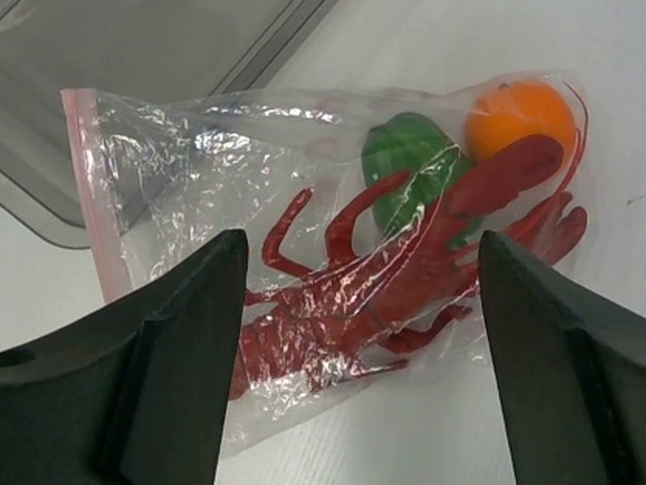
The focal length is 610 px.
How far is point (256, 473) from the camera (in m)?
0.408
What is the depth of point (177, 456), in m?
0.095
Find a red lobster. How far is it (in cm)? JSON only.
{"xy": [353, 306], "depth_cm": 35.3}
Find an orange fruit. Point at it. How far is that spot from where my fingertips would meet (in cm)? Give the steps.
Where the fingertips would meet: pixel (361, 245), depth ~ 14.9 cm
Orange fruit: pixel (515, 112), depth ~ 39.3 cm
Forward = object depth - fingertip depth = 39.3 - 14.9 = 24.4 cm
Right of the fingertips ~ 9.6 cm
Down from the fingertips ~ -5.4 cm
Distance = sqrt(forward**2 + right**2 + down**2) = sqrt(24.4**2 + 9.6**2 + (-5.4)**2) = 26.8 cm
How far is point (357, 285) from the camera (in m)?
0.353
